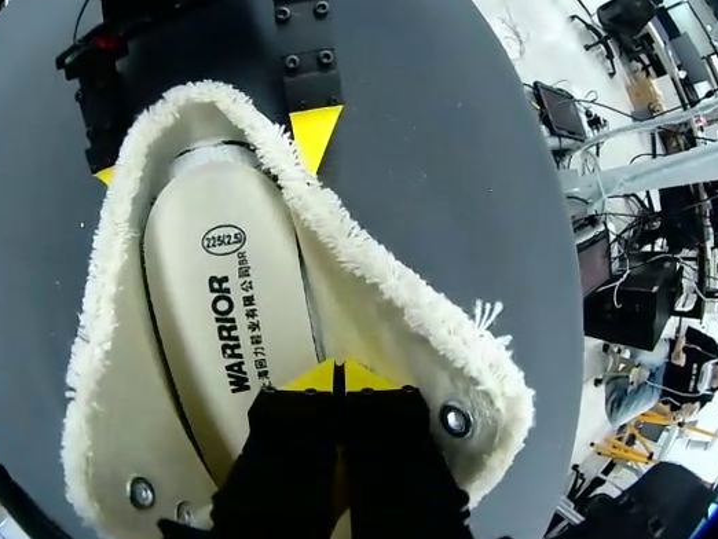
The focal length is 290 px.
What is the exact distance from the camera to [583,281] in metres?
0.77

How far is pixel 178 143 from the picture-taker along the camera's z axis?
0.293 feet

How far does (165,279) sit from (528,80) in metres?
1.78

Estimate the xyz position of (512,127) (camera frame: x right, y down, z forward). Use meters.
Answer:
(0.105, -0.094, 0.159)

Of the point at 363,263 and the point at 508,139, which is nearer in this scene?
the point at 363,263

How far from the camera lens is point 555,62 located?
121.9 centimetres

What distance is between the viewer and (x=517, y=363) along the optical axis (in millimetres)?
168

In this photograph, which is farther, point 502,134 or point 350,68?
point 502,134

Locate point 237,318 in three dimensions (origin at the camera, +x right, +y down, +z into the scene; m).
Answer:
(-0.047, 0.019, 0.106)

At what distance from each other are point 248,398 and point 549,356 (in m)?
0.20

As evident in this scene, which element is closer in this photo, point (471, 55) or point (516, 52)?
point (471, 55)

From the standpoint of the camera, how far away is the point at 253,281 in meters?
0.11

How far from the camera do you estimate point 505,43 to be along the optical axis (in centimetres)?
109.6

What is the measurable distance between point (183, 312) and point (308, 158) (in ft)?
0.26

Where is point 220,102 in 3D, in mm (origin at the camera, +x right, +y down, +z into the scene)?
(-47, -57, 79)

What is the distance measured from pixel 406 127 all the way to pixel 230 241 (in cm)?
10.6

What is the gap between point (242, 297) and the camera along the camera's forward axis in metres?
0.11

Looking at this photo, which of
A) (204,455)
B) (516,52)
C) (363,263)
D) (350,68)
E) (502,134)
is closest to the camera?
(363,263)

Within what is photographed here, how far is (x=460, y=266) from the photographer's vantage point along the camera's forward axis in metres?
0.15

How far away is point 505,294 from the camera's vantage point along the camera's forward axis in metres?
0.16

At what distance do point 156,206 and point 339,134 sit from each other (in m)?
0.09

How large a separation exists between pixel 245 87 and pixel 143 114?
2.57 inches

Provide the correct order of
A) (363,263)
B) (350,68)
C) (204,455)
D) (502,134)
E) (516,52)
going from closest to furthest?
(363,263), (204,455), (350,68), (502,134), (516,52)
